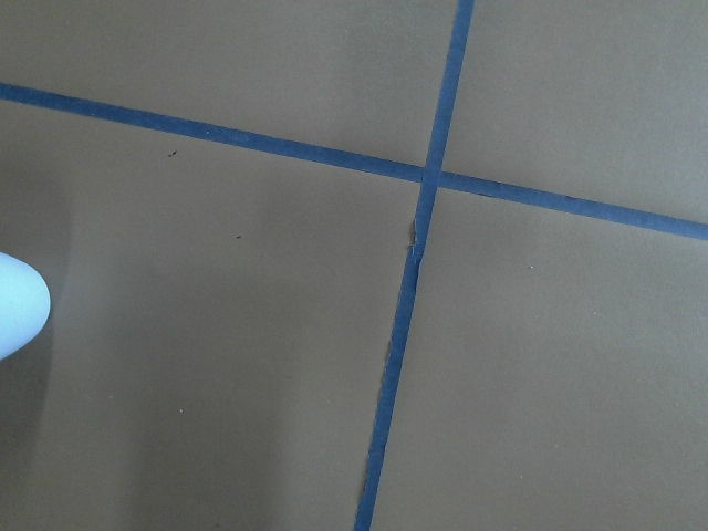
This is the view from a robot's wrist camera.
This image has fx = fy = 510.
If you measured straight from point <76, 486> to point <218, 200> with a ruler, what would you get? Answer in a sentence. A string stretched from point <76, 486> to point <218, 200> would measure 19.5cm.
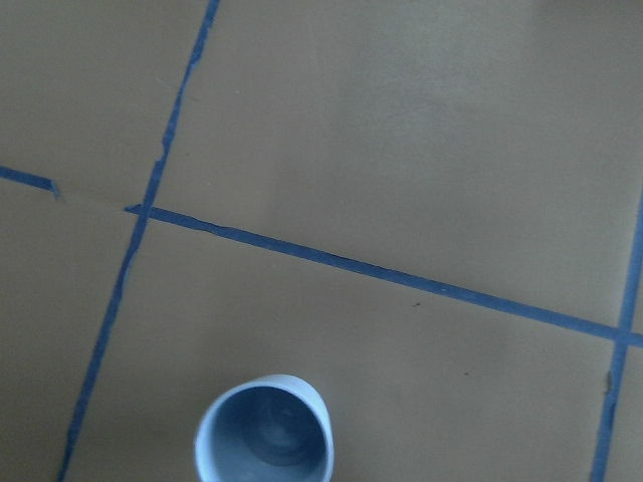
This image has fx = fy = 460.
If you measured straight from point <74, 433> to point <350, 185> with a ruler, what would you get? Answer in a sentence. A string stretched from point <74, 433> to point <350, 185> would measure 30.2cm.
